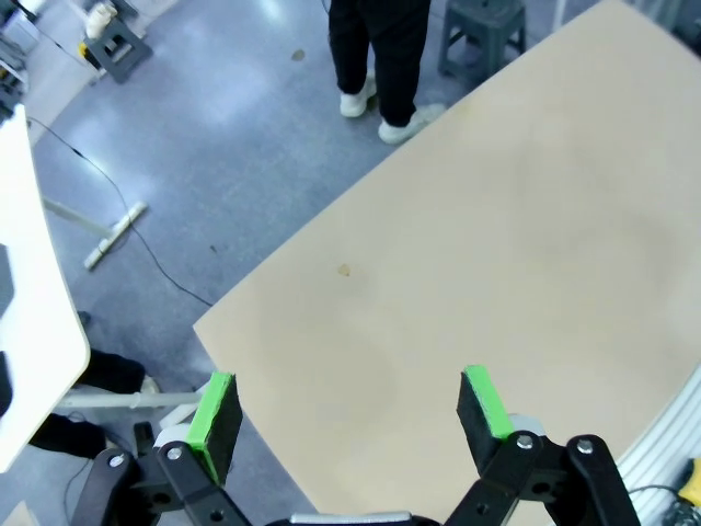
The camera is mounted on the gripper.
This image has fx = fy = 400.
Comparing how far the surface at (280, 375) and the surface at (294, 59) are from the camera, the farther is the surface at (294, 59).
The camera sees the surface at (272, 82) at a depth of 190 cm.
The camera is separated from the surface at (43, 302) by 74 cm.
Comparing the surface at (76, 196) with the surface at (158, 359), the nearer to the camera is the surface at (158, 359).
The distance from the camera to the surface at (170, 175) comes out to 190 cm.
